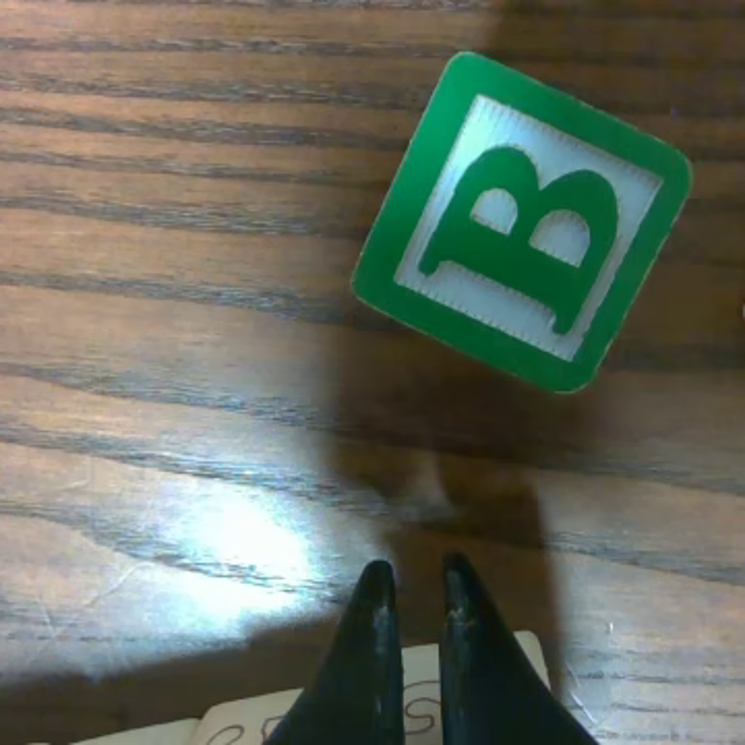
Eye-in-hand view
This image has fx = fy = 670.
- Give your best guess for how wide the green block is. Tell me briefly.
- To fit around the green block, the fingers should spread 1.2 inches.
- How far does the green block lie from the point of view of this shot? Tell me briefly.
- The camera sees the green block at a depth of 2.9 inches.
